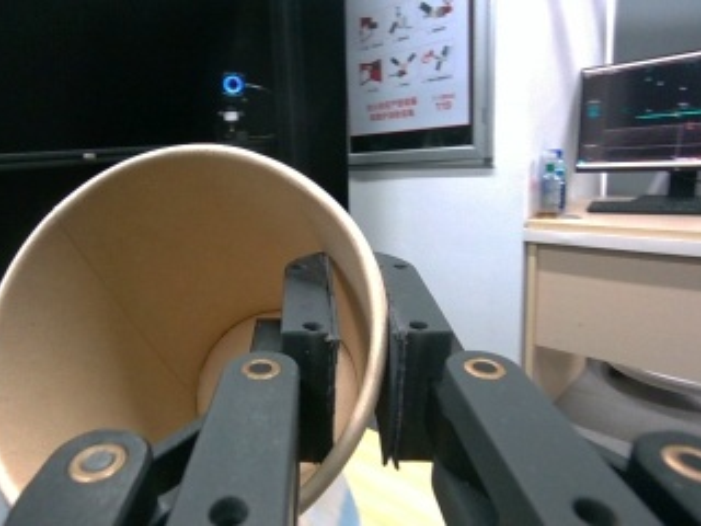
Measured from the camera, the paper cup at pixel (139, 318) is 0.16 m away.
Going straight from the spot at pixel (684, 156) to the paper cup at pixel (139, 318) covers 1.81 m.
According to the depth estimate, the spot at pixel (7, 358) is 0.10 m from the camera.
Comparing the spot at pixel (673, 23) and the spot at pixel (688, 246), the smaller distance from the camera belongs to the spot at pixel (688, 246).
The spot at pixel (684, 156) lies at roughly 1.56 m from the camera.
